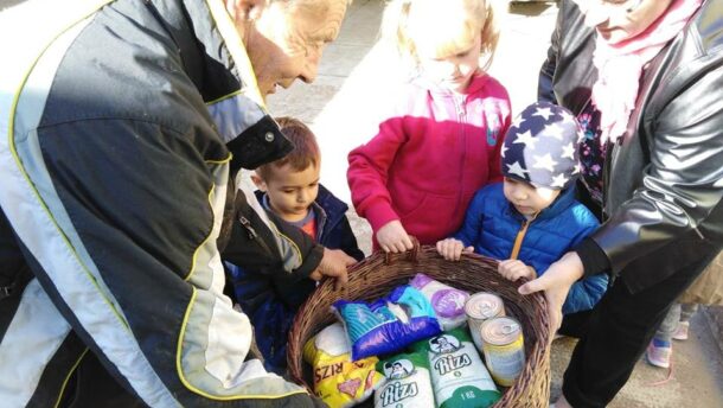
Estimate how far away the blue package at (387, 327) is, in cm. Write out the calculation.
Edges: (346, 334), (431, 304)
Physical span ≈ 25.6 cm
Span in pixels = √((431 − 346)² + (334 − 304)²) = 90 px
Focal length ≈ 600 px
Distance from the camera = focal length × physical span ÷ span in pixels = 600 × 25.6 ÷ 90 = 170.7 cm
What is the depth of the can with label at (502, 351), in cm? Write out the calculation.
Edges: (500, 317), (508, 387)
Physical span ≈ 18.3 cm
Span in pixels = √((508 − 500)² + (387 − 317)²) = 70 px
Distance from the camera = focal length × physical span ÷ span in pixels = 600 × 18.3 ÷ 70 = 156.9 cm
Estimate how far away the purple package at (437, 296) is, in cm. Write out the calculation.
Edges: (418, 273), (457, 327)
Physical span ≈ 19.8 cm
Span in pixels = √((457 − 418)² + (327 − 273)²) = 67 px
Distance from the camera = focal length × physical span ÷ span in pixels = 600 × 19.8 ÷ 67 = 177.3 cm
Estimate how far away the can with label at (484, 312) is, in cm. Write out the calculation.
Edges: (481, 292), (481, 350)
Physical span ≈ 16.6 cm
Span in pixels = 350 − 292 = 58 px
Distance from the camera = focal length × physical span ÷ span in pixels = 600 × 16.6 ÷ 58 = 171.7 cm
